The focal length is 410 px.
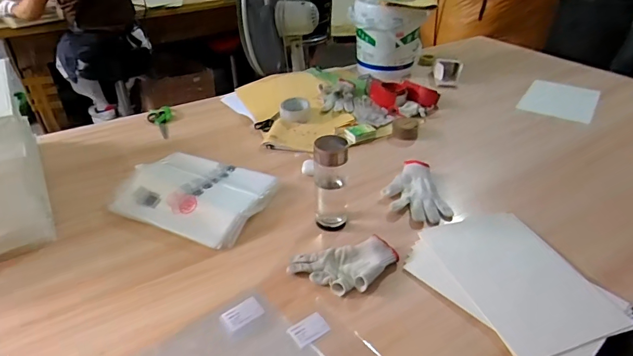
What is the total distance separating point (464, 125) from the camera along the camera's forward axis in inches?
55.17

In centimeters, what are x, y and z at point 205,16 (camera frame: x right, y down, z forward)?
(-64.0, -92.8, 237.0)

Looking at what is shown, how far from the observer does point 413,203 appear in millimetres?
877

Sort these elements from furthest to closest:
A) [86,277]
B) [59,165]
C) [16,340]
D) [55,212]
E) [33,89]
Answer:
[33,89]
[59,165]
[55,212]
[86,277]
[16,340]

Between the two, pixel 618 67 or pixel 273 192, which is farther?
pixel 618 67

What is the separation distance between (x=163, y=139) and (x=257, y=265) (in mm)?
579

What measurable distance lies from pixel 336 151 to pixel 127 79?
1.755 meters

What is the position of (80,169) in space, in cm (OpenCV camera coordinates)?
(-59.6, -2.2, 104.1)

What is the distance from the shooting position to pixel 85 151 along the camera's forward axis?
109.9 cm

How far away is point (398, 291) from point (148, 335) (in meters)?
0.418

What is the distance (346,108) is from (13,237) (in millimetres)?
856

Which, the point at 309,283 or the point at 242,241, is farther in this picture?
the point at 242,241

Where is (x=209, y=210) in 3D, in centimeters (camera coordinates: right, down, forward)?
(-22.0, 6.6, 84.6)

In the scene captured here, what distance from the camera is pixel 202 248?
78.2 cm

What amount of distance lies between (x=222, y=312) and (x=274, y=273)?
11.0cm

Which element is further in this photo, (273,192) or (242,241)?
(273,192)

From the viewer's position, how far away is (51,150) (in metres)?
1.084

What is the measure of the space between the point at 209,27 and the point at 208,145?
61.02 inches

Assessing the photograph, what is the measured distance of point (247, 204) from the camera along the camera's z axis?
2.794ft

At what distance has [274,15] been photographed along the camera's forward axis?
146.1 centimetres

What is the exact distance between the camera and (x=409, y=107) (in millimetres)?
1207

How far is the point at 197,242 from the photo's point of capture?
79.2cm

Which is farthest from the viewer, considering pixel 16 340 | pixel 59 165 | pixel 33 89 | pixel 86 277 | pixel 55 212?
pixel 33 89
